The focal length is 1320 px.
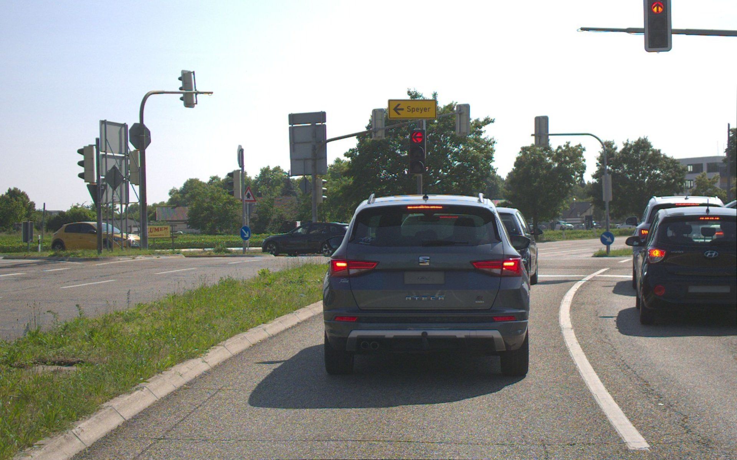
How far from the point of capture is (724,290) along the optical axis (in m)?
15.7

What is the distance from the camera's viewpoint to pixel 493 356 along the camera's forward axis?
11.3 metres

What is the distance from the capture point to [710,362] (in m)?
12.8

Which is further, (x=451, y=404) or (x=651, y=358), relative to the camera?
(x=651, y=358)

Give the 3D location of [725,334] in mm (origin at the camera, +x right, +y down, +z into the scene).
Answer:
(4218, 1278, 15426)

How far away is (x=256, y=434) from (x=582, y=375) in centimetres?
399

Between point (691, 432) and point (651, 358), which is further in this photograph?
point (651, 358)

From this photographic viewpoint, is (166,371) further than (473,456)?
Yes

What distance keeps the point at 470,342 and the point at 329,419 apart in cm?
186

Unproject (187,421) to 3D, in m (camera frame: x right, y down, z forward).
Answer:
(-1.25, 1.36, 9.18)

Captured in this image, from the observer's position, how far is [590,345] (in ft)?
46.4

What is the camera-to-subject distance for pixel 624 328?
1610cm

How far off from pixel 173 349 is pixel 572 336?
5161 mm

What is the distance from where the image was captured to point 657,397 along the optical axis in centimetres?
1045

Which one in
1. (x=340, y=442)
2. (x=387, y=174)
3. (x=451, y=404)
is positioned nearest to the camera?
(x=340, y=442)

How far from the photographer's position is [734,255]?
15883mm

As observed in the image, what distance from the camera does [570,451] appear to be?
8124 mm

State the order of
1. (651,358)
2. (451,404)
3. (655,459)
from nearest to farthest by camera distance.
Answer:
(655,459) → (451,404) → (651,358)

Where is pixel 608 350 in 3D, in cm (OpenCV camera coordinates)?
(252, 130, 1371)

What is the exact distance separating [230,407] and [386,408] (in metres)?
1.18

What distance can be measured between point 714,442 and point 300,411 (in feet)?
9.77

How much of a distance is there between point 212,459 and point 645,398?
397 cm

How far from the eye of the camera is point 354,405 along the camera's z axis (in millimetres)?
9951
